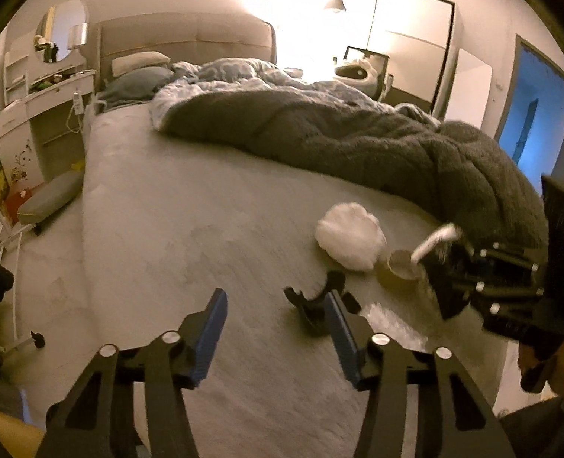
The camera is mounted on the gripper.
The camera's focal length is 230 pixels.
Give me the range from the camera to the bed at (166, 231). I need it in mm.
221 millimetres
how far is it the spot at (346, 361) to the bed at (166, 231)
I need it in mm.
214 millimetres
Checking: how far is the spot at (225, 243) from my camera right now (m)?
0.219 metres
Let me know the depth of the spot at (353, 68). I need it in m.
1.525 metres
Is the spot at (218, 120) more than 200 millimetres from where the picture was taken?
yes
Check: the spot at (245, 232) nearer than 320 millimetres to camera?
yes
